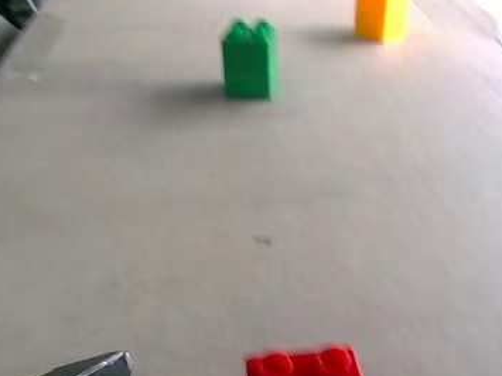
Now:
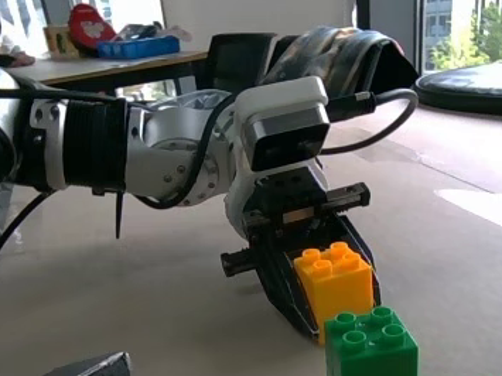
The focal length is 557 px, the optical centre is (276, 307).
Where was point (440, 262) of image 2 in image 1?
[444, 169]
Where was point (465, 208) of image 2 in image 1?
out of view
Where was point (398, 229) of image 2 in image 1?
[420, 119]
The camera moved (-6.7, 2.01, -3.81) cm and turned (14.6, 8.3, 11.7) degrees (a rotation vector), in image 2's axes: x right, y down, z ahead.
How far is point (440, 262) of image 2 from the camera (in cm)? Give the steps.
Same point in image 1: (444, 169)
Lens distortion: small
Corrected for the turn = (444, 169) rotated by (-14.6, -8.3, -11.7) degrees = (340, 294)
Parallax in x = 340 − 440 = -100 px
Pixels from centre = 340 − 276 = 64 px
Depth = (focal length × move right − pixels from centre × move ahead) / parallax = (557 × (-6.7) − 64 × (-3.81)) / (-100) = (-3731.9 − (-243.84)) / (-100) = -3488.06 / (-100) = 34.9 cm
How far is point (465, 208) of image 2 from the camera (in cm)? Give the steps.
Same point in image 1: out of view, so can't triangulate
Depth by eye ≈ 41.9 cm
